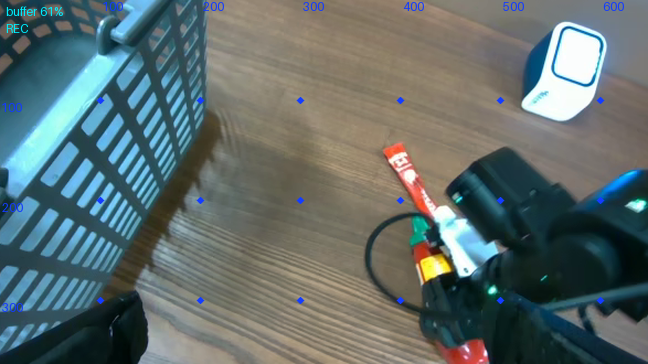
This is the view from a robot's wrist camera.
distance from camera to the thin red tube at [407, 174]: 49 cm.
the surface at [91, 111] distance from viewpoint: 19 cm.
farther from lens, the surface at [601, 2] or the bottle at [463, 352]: The surface at [601, 2].
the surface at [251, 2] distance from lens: 57 cm.
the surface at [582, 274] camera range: 21 cm.
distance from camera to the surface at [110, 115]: 23 cm.
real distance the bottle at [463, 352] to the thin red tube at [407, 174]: 22 cm.
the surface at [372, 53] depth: 57 cm.
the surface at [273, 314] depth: 41 cm.
